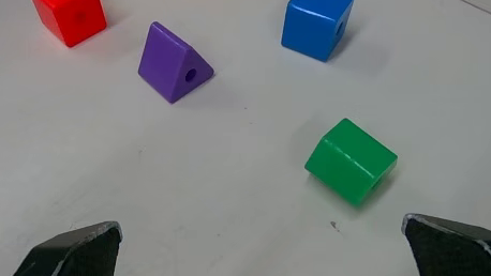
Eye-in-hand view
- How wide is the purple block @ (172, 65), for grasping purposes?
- 1.3 inches
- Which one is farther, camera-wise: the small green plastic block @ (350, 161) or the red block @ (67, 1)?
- The red block
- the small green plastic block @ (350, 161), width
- 1.2 inches
